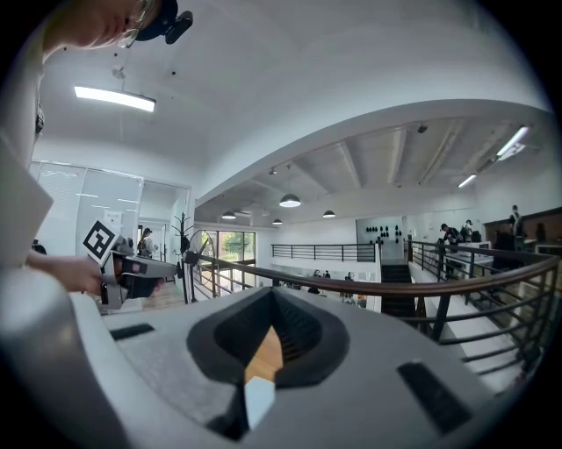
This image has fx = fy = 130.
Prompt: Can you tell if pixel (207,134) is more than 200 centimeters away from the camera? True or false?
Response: true

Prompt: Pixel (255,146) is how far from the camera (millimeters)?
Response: approximately 1453 millimeters

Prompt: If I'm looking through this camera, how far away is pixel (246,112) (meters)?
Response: approximately 1.756 meters

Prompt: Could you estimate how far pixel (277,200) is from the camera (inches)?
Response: approximately 274.0 inches

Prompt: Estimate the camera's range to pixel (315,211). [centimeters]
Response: approximately 681.3 centimeters

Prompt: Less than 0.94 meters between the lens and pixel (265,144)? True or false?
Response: false

